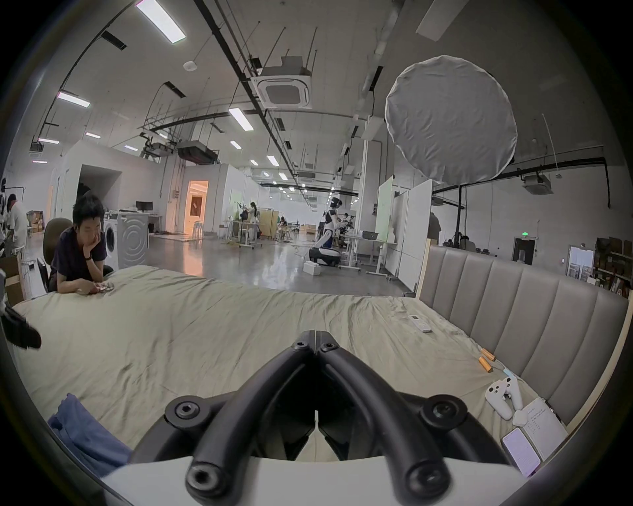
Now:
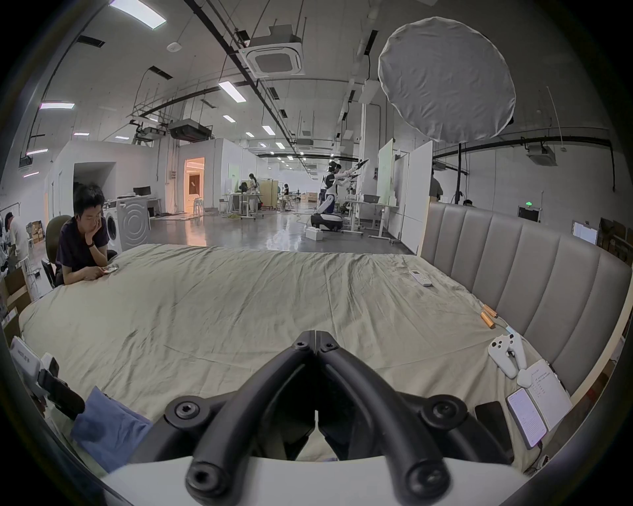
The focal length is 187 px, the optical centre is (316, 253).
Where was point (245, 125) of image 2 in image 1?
[250, 153]
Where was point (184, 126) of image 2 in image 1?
[191, 147]
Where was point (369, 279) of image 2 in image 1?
[369, 325]
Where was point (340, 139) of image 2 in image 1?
[341, 174]
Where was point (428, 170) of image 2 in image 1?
[427, 209]
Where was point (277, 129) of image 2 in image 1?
[281, 160]
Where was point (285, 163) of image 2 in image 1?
[286, 194]
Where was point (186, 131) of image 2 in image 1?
[193, 153]
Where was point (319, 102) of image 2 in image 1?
[324, 136]
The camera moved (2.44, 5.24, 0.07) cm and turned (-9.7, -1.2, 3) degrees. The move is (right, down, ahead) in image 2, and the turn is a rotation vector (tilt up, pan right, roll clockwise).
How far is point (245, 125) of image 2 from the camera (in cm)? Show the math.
Same point in image 1: (250, 153)
Lens distortion: too large to triangulate
Depth by eye ~ 600.6 cm
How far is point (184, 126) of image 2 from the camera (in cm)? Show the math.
Same point in image 1: (191, 147)
Lens distortion: too large to triangulate
Depth by eye ~ 423.6 cm
